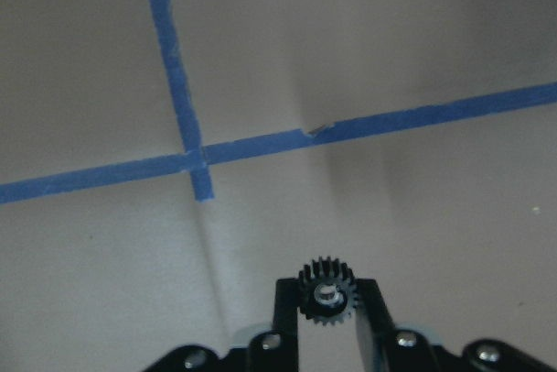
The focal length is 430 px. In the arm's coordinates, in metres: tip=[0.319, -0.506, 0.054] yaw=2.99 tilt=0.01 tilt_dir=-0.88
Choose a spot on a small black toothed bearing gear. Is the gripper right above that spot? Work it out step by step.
Small black toothed bearing gear: at (326, 292)
Spot straight below the gripper: (325, 305)
Error right in the picture ~ 0.000 m
Error up in the picture ~ 0.010 m
Picture right, in the arm's axes = (cos(yaw), sin(yaw)) = (cos(2.99), sin(2.99)) = (-0.989, 0.151)
Picture up, in the arm's axes = (-sin(yaw), cos(yaw)) = (-0.151, -0.989)
Move = error right * picture right + error up * picture up = 0.000 * (-0.989, 0.151) + 0.010 * (-0.151, -0.989) = (-0.002, -0.010) m
New position = tip + move = (0.319, -0.506) + (-0.002, -0.010) = (0.317, -0.516) m
Distance to move = sqrt((-0.002)**2 + (-0.010)**2) = 0.010 m
Lined up (within 0.02 m)? 0.010 < 0.02, so yes
